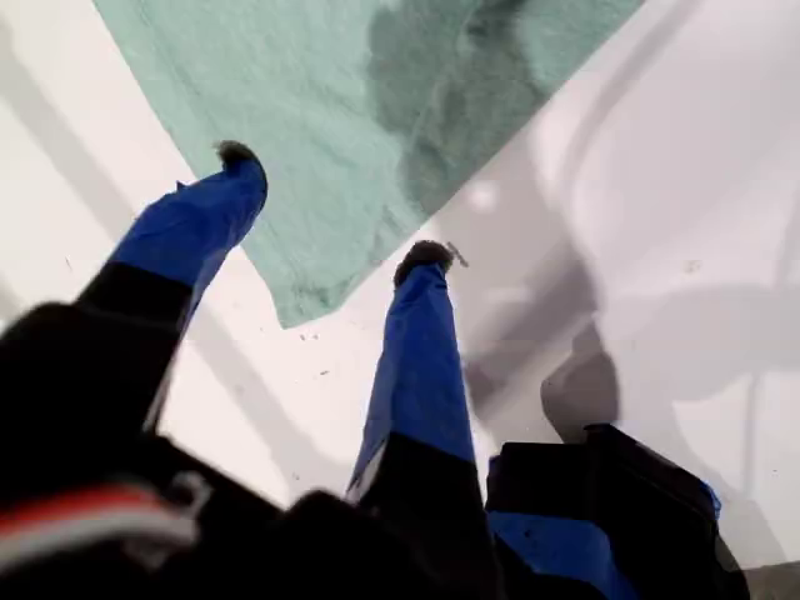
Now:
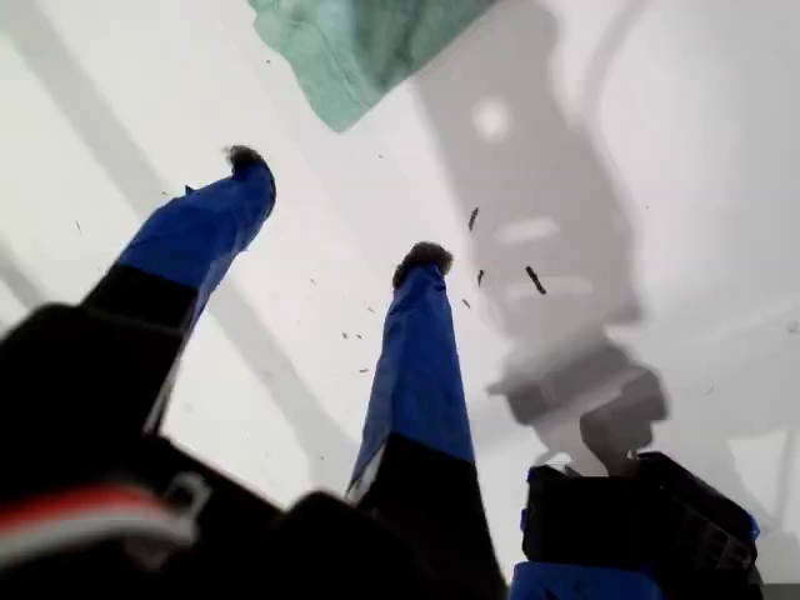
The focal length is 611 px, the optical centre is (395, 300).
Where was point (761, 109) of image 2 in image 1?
[619, 63]
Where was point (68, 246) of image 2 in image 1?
[56, 280]
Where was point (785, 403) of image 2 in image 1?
[709, 351]
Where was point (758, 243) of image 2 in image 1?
[644, 189]
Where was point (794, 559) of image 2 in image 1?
[764, 536]
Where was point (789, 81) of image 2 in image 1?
[636, 35]
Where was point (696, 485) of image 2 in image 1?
[646, 454]
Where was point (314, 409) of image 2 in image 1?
[283, 423]
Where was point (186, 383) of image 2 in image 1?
hidden
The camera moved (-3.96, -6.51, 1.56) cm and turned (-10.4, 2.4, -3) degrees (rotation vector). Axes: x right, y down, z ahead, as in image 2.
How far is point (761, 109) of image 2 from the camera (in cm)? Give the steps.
Same point in image 1: (619, 63)
Lens distortion: small
With the camera's turn undone = (619, 63) rotated by (10.4, -2.4, 3) degrees = (625, -58)
Shift in y = -58 - 109 = -167 px
Pixels from centre = -58 - 300 = -358 px
Depth = (focal length * move down - pixels from centre * move ahead) / shift = (611 * (-6.51) - (-358) * 1.56) / (-167) = (-3977.61 - (-558.48)) / (-167) = -3419.13 / (-167) = 20.5 cm
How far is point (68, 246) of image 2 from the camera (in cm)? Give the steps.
Same point in image 1: (56, 280)
Lens distortion: small
With the camera's turn undone = (56, 280) rotated by (10.4, -2.4, 3) degrees = (17, 146)
Shift in y = 146 - 246 = -100 px
Pixels from centre = 146 - 300 = -154 px
Depth = (focal length * move down - pixels from centre * move ahead) / shift = (611 * (-6.51) - (-154) * 1.56) / (-100) = (-3977.61 - (-240.24)) / (-100) = -3737.37 / (-100) = 37.4 cm
